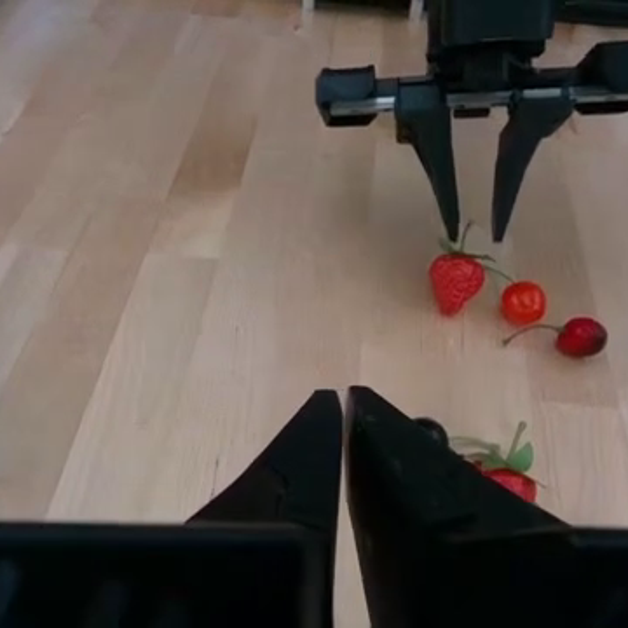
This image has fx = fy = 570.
What is the distance between the camera and the small red fruit located at (524,297)? I need it in centimetres. 32.6 centimetres
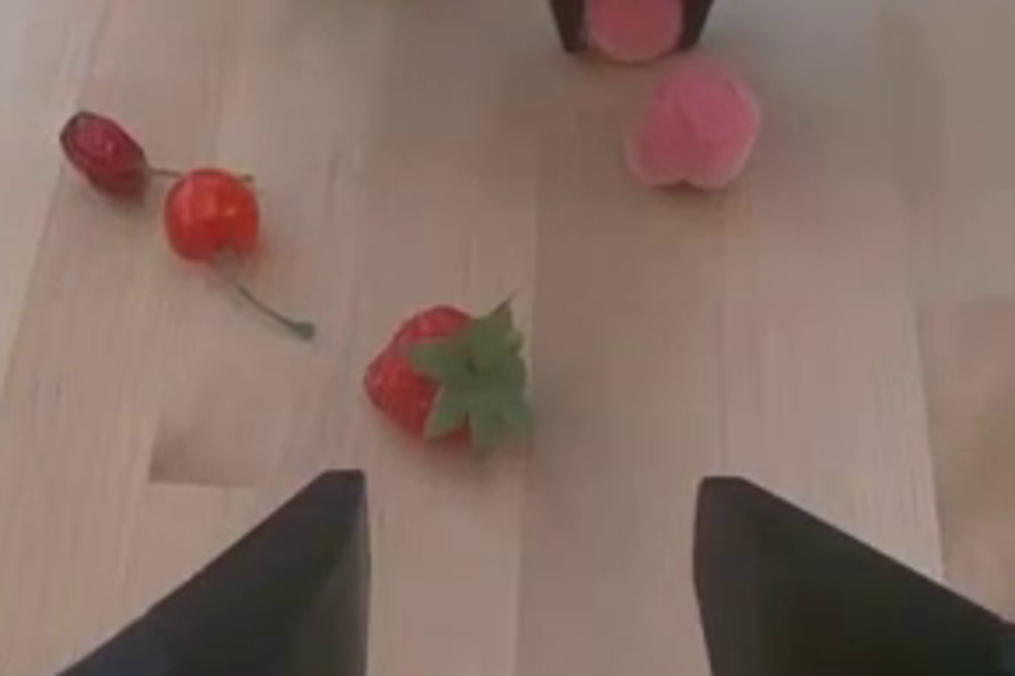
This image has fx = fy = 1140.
What is the distance between the camera and the pink fruit located at (691,141)? I need it in centimetres. 28.3 centimetres
